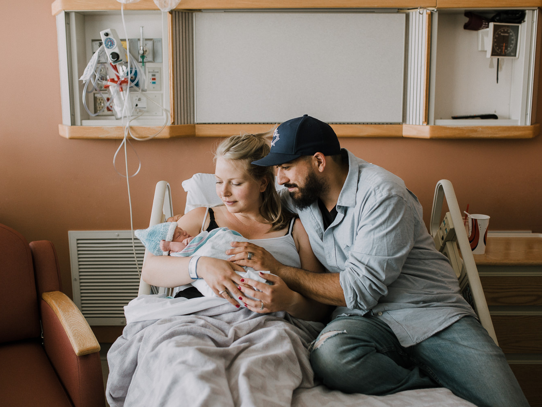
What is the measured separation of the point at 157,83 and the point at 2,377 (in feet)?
4.99

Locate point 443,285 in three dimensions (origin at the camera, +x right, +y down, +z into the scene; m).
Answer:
(0.59, 0.28, 1.54)

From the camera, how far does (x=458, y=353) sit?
1387mm

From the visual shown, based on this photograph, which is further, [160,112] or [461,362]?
[160,112]

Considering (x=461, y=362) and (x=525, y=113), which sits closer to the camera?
(x=461, y=362)

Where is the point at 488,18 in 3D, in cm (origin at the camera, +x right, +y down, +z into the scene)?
(109, -93, 226)

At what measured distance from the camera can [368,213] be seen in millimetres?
1451

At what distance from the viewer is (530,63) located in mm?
2224

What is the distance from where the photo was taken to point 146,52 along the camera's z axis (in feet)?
7.69

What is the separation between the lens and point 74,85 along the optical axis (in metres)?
2.34

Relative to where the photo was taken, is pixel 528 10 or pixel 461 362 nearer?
pixel 461 362

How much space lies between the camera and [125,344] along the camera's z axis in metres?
1.41

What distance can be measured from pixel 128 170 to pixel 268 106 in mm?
840

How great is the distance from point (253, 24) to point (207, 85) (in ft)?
1.26

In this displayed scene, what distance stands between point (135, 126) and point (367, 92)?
121 centimetres

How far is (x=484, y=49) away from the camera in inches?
89.8

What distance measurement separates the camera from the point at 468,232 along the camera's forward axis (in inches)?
83.6

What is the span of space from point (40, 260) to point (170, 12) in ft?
4.29

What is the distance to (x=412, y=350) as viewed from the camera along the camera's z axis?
1.49 meters

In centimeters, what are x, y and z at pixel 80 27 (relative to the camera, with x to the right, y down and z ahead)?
(-98, -91, 233)

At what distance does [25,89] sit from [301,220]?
1.71 metres
